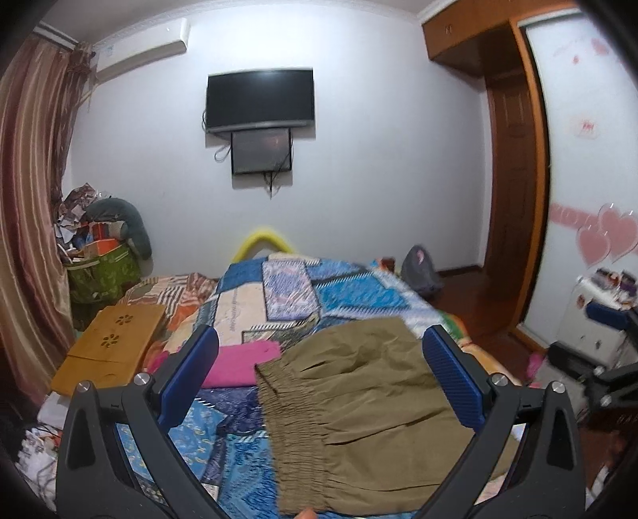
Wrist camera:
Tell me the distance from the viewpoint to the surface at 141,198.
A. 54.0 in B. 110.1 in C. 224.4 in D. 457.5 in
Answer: A. 54.0 in
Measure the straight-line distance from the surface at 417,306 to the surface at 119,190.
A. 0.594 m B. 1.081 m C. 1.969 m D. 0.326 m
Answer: C. 1.969 m
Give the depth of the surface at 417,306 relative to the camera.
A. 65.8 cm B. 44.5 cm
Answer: A. 65.8 cm
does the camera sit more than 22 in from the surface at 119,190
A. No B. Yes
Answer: B. Yes
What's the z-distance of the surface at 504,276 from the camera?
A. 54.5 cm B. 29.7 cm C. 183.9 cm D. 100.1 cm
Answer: C. 183.9 cm
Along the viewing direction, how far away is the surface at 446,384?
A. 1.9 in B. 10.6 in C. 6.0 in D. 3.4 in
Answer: D. 3.4 in
